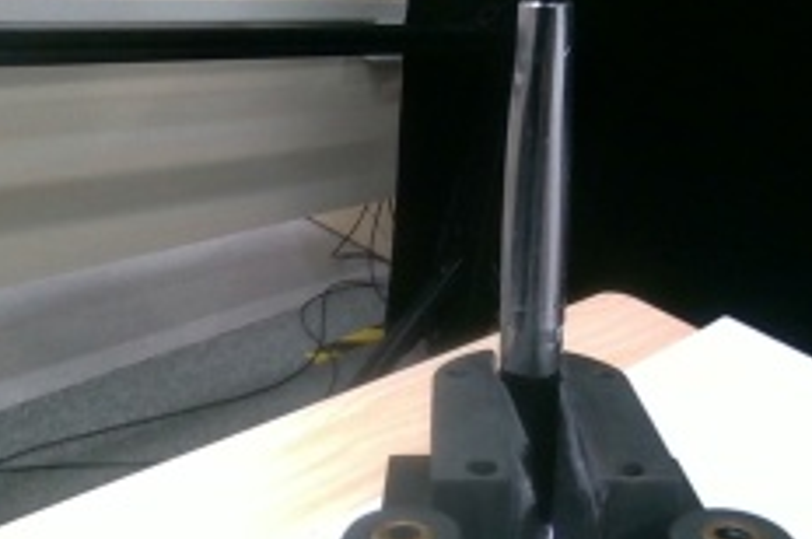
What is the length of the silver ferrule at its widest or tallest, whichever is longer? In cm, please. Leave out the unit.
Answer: 4.4
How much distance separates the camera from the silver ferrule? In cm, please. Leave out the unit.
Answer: 9.0
